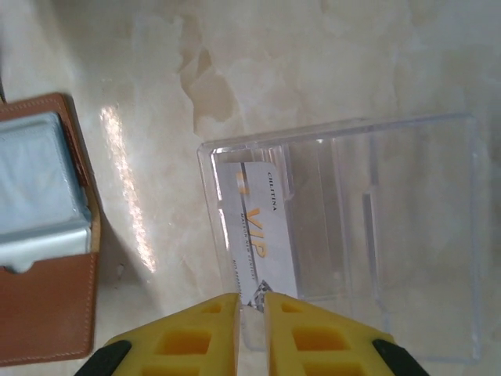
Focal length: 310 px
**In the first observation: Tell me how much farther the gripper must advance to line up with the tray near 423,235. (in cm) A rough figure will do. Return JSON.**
{"value_cm": 8}

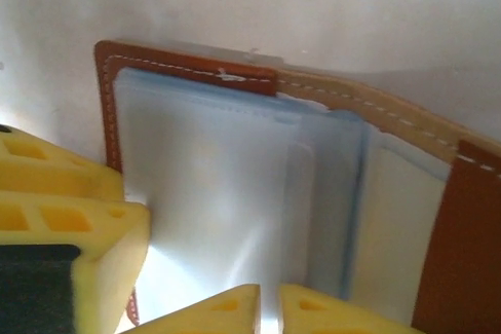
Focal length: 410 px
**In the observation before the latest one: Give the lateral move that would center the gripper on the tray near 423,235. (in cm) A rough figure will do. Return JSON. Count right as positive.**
{"right_cm": 10}

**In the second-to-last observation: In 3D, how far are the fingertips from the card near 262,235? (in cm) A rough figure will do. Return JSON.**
{"value_cm": 6}

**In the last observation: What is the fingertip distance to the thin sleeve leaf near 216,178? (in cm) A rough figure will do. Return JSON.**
{"value_cm": 3}

